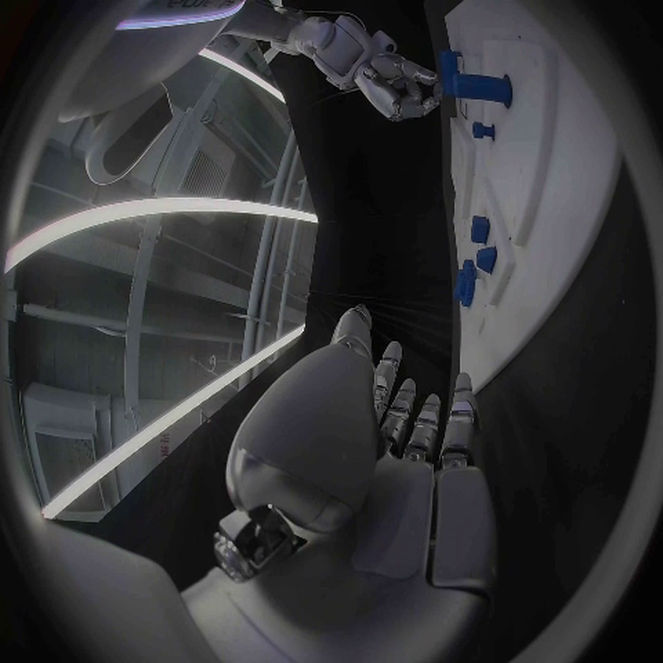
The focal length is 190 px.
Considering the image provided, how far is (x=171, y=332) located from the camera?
1.57 meters

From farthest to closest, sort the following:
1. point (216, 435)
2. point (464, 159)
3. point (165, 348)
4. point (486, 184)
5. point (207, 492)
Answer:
point (165, 348) → point (216, 435) → point (207, 492) → point (464, 159) → point (486, 184)

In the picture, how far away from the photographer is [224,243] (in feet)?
6.44

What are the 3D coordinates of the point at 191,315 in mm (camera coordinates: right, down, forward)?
(-1591, -149, 1731)

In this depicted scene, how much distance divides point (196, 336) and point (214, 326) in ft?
0.78

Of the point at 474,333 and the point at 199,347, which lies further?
the point at 199,347

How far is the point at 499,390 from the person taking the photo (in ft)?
0.38

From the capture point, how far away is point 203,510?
1.601ft

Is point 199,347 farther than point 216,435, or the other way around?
point 199,347

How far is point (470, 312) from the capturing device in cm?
21.5

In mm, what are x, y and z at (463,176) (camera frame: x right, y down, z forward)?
(179, -174, 190)

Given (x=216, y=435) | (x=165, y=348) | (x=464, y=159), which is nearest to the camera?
(x=464, y=159)

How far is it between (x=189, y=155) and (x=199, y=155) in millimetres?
131

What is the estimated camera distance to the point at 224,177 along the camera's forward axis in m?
1.86

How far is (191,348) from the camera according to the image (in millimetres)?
1842

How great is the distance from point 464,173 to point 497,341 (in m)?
0.19

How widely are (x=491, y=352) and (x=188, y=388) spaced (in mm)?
2629

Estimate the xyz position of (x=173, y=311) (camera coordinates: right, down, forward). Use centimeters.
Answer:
(-171.3, -17.8, 156.0)

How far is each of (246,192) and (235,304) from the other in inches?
50.05

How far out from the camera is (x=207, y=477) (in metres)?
0.60

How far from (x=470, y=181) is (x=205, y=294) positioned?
87.41 inches

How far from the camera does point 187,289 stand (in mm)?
1572
